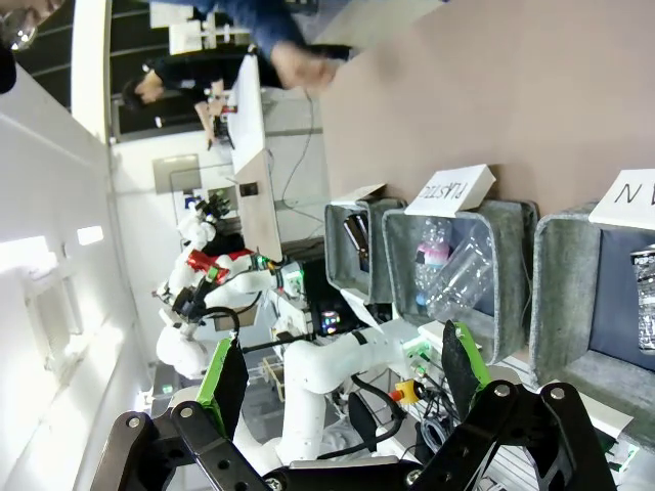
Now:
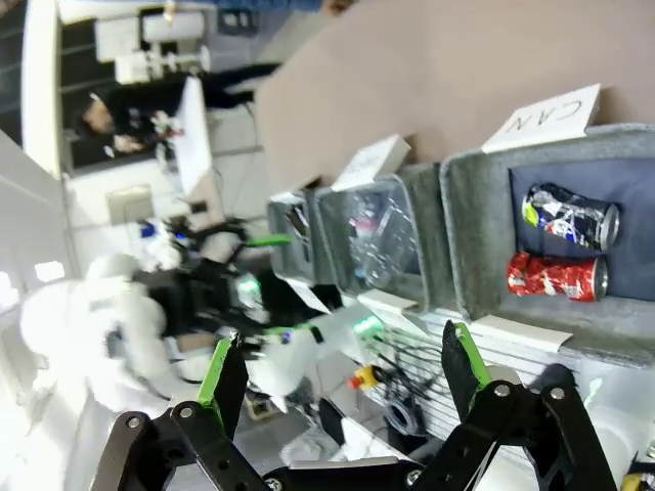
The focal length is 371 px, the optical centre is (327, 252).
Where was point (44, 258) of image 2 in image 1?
[86, 223]
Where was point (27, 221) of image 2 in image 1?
[70, 185]
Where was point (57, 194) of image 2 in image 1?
[103, 158]
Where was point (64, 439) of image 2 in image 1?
[90, 404]
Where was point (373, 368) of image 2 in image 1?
[414, 384]
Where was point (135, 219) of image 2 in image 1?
[181, 188]
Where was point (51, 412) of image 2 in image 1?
[80, 377]
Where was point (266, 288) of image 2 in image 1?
[310, 279]
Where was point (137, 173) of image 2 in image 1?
[186, 142]
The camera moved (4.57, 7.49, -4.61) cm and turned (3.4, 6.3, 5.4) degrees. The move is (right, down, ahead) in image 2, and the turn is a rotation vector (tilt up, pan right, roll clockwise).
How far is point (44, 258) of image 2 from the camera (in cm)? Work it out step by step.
Match in image 1: (86, 223)
Lens distortion: too large to triangulate
Depth: about 333.6 cm
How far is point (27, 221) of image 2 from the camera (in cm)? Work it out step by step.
Match in image 1: (70, 185)
Lens distortion: too large to triangulate
Depth: about 297.6 cm
